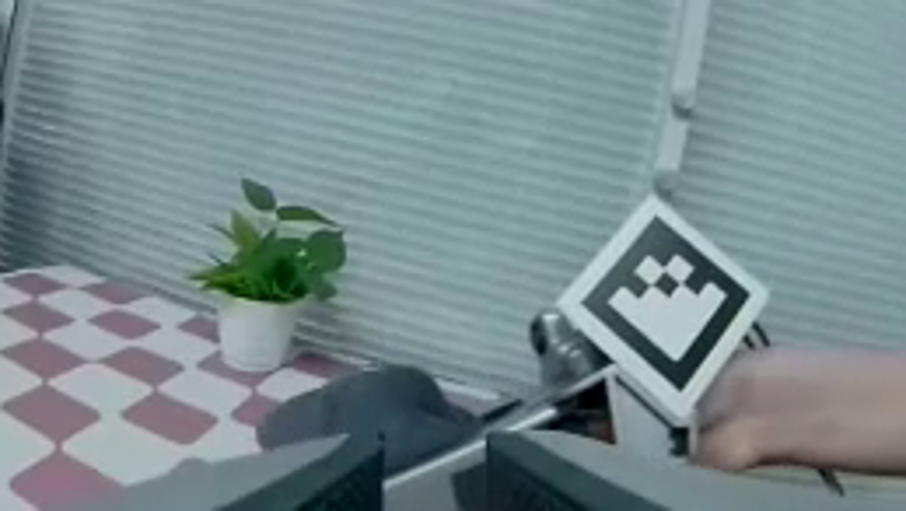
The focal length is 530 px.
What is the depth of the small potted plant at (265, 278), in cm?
66.0
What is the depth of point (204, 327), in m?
0.696
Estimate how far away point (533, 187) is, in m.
0.701
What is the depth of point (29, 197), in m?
0.830
